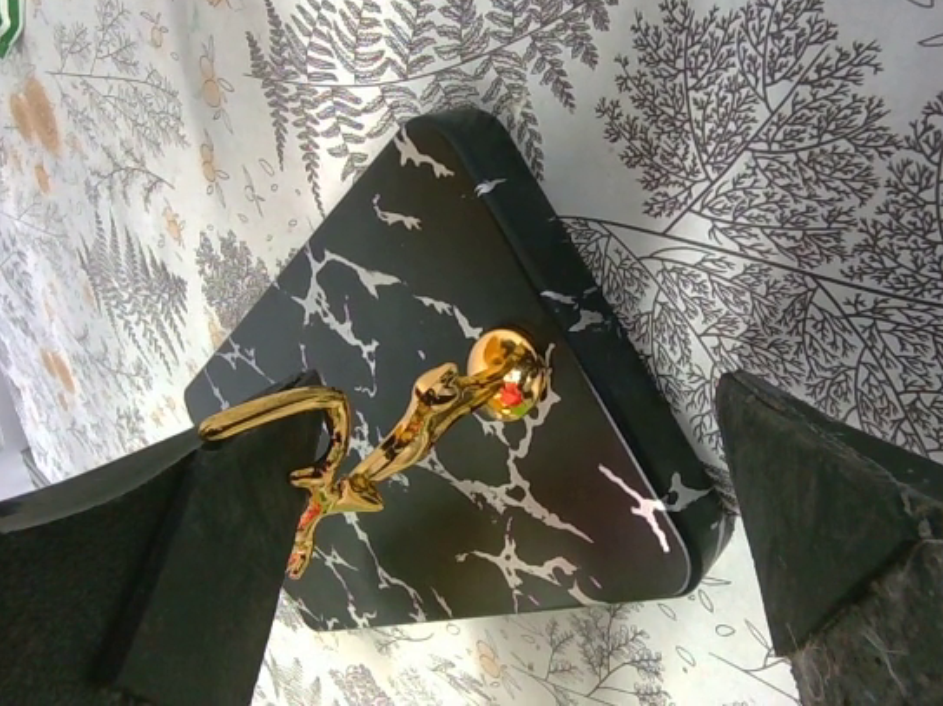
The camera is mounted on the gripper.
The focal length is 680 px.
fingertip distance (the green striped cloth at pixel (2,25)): 404 mm
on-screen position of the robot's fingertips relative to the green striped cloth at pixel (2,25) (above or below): below
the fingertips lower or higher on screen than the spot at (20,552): higher
